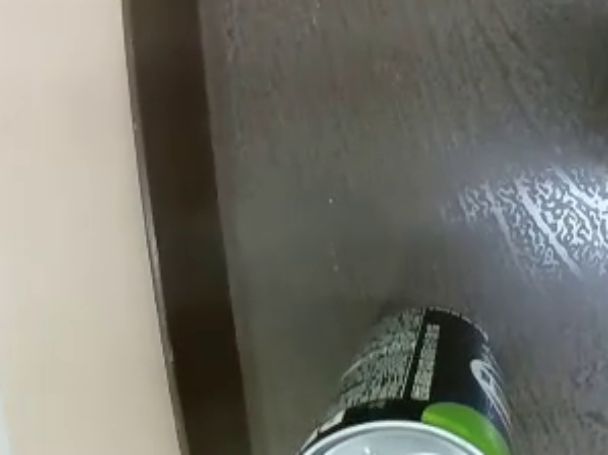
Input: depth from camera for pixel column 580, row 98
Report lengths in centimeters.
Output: Its depth is about 23.6 cm.
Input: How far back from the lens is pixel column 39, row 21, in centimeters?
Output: Roughly 27.1 cm from the viewpoint.
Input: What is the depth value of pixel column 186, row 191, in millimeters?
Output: It's 251 mm away.
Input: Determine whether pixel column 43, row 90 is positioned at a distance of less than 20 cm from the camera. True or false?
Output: false
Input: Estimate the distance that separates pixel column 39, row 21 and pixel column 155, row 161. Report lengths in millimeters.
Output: Just about 86 mm.
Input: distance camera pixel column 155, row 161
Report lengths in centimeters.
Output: 24.1 cm from the camera.
